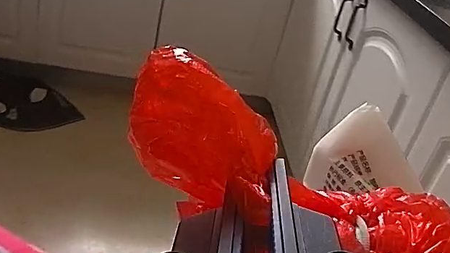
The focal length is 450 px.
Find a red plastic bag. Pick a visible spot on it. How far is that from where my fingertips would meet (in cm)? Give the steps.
Where the fingertips would meet: pixel (249, 191), depth ≈ 13.1 cm
Red plastic bag: pixel (197, 134), depth ≈ 10.3 cm
Forward = object depth − fingertip depth = 10.3 − 13.1 = -2.8 cm
Right of the fingertips ≈ -1.2 cm
Down from the fingertips ≈ -2.1 cm
Distance = √(forward² + right² + down²) = √((-2.8)² + (-1.2)² + (-2.1)²) = 3.7 cm
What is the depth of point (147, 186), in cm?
120.4
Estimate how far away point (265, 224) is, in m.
0.101
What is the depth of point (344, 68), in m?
1.035
